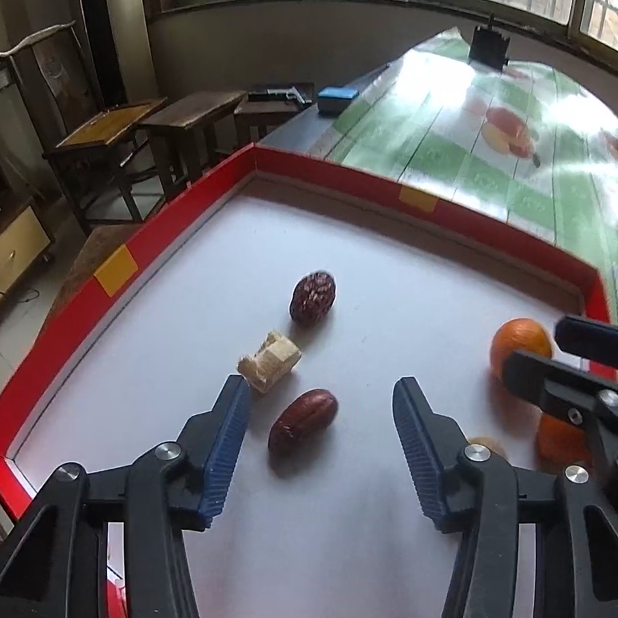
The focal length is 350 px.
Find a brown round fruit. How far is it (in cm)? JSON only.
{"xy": [313, 296], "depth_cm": 16.4}
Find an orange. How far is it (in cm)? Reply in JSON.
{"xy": [526, 335], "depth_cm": 14.1}
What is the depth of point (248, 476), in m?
0.127
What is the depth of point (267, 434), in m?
0.139
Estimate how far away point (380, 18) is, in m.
1.009
